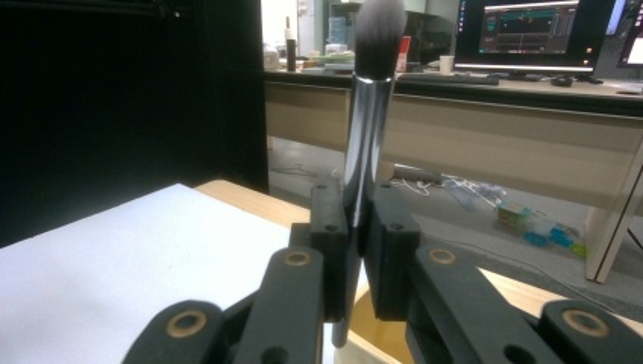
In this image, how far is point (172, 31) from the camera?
1322 millimetres

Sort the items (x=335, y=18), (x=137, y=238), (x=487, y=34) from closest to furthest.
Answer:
1. (x=137, y=238)
2. (x=487, y=34)
3. (x=335, y=18)

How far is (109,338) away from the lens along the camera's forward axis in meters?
0.320

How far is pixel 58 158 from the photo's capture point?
3.379ft

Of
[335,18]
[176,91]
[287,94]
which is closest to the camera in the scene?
[176,91]

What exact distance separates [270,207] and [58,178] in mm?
848

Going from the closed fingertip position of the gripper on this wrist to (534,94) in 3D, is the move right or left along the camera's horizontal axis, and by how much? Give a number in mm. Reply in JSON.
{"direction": "right", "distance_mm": 536}

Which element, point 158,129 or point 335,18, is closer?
point 158,129

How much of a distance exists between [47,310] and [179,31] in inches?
50.13

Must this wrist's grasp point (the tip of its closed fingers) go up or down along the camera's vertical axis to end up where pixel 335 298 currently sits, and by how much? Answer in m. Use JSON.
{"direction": "down", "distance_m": 0.022}

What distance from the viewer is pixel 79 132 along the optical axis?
1078mm

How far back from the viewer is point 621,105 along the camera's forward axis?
74.4cm

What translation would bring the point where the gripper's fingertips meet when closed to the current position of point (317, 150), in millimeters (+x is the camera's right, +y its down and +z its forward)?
(-38, -272, 2714)

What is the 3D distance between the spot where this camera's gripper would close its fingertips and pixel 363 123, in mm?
43

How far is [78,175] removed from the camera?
108.0 centimetres

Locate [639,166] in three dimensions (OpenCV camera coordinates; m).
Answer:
(1.052, -0.053, 1.086)

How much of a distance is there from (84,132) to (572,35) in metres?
1.903

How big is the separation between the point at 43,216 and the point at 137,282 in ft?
2.860

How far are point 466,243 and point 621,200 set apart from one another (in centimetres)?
60.6

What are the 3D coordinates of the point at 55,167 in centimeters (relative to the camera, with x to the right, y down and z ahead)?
(-83.2, -4.5, 102.4)

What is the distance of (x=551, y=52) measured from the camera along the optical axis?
142.2cm

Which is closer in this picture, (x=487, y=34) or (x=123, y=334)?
(x=123, y=334)

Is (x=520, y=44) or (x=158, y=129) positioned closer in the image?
(x=158, y=129)

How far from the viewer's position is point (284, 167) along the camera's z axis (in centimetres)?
251.9

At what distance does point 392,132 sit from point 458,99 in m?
0.660

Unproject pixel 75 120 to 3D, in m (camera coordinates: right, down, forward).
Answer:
(-0.801, -0.200, 1.065)

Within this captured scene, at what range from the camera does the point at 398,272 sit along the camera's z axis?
0.253ft
